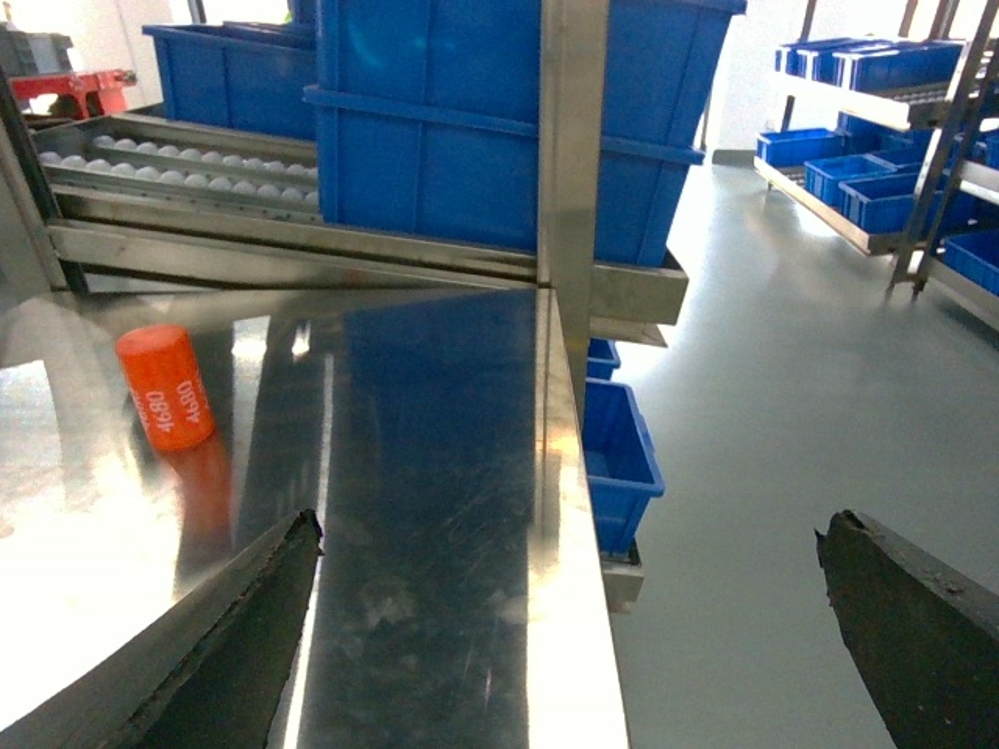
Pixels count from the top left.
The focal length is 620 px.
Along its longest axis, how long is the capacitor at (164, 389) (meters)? 0.096 m.
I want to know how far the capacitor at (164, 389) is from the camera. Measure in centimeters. 43.8 cm.
